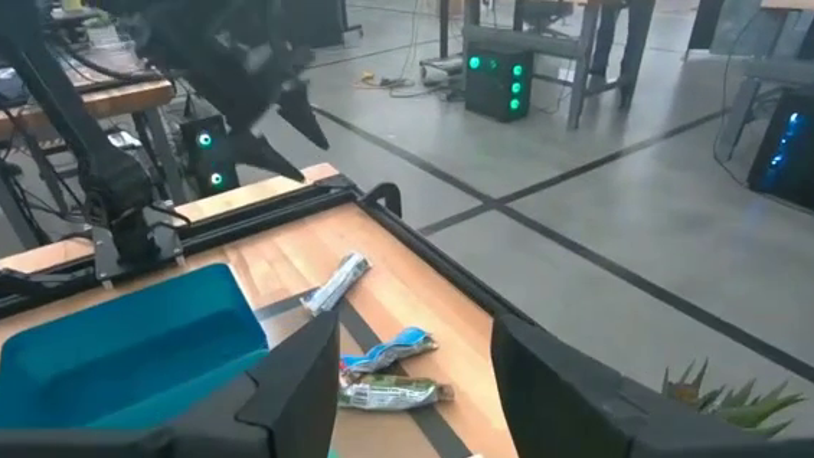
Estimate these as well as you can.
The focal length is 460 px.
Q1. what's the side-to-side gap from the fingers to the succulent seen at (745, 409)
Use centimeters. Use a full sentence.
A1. To be in line with the succulent seen at (745, 409), the fingertips should slide 25.1 cm to the right.

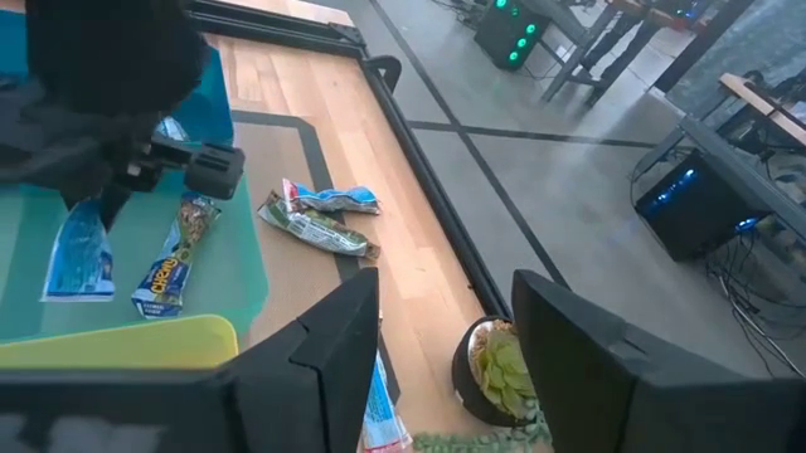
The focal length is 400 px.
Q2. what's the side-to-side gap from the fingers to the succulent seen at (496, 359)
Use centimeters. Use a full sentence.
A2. To be in line with the succulent seen at (496, 359), the fingertips should slide 7.1 cm to the right.

